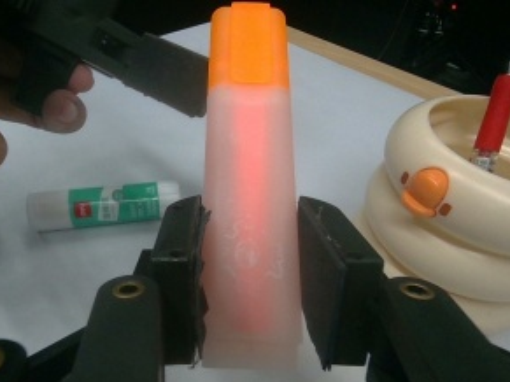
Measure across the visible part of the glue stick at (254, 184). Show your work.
Actual size ≈ 2.1 cm
Edge pixels: (203, 186), (293, 184)
Size in pixels = √((293 - 203)² + (186 - 184)²) = 90 px
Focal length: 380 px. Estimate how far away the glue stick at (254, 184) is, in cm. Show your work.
Distance from the camera = focal length × actual size / size in pixels = 380 × 2.1 / 90 = 8.9 cm
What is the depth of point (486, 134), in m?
0.194
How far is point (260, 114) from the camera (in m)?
0.092
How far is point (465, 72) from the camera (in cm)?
172.0
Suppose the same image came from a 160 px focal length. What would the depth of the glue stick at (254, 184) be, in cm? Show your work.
Distance from the camera = focal length × actual size / size in pixels = 160 × 2.1 / 90 = 3.7 cm
